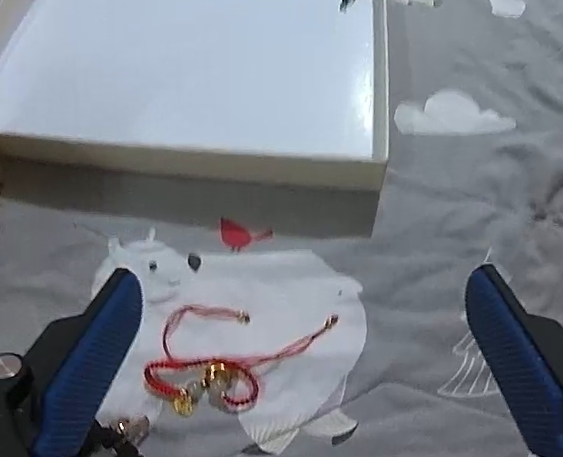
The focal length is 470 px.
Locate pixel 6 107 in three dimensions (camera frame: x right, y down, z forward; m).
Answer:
(-0.218, -0.086, 0.319)

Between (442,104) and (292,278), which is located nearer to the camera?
(292,278)

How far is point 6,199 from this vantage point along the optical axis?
0.282 m

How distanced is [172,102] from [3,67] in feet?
0.572

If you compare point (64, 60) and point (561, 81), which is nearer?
point (561, 81)

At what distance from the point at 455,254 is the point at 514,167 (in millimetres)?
74

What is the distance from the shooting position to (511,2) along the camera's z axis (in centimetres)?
32.8

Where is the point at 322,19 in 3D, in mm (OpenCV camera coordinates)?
(31, -158, 334)

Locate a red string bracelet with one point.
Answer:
(216, 373)

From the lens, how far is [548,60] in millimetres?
302

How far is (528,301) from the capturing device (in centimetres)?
23.3

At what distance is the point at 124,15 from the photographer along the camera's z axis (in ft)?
1.155

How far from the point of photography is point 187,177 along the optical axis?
27.9cm

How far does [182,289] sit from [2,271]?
0.121m

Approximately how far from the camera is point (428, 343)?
0.231m

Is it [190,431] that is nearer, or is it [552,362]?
[552,362]

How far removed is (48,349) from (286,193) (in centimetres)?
20.0

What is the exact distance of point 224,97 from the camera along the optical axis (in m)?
0.307
